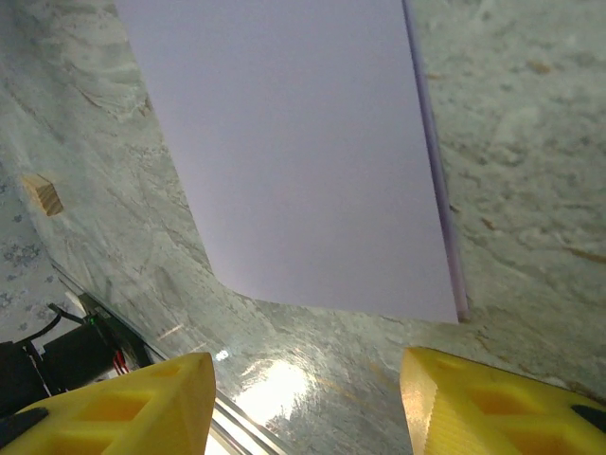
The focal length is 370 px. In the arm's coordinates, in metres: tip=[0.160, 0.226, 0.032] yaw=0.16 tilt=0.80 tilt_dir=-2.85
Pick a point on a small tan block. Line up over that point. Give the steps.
Small tan block: at (41, 190)
Going straight down, the gripper lands at: (357, 326)
Gap right in the picture: about -0.346 m
Gap up in the picture: about -0.058 m (as if seen from straight overhead; perspective puts the point's pixel above the landing spot)
Picture right, in the arm's axes = (cos(yaw), sin(yaw)) = (cos(0.16), sin(0.16)) = (0.987, 0.159)
Picture up, in the arm's axes = (-sin(yaw), cos(yaw)) = (-0.159, 0.987)
Move = gap right * picture right + gap up * picture up = -0.346 * (0.987, 0.159) + (-0.058) * (-0.159, 0.987) = (-0.332, -0.112) m
Goal = tip + move = (0.160, 0.226) + (-0.332, -0.112) = (-0.172, 0.114) m
Length of the move = sqrt((-0.332)^2 + (-0.112)^2) = 0.350 m
Lined up already (within 0.02 m)? 0.350 >= 0.02, so no
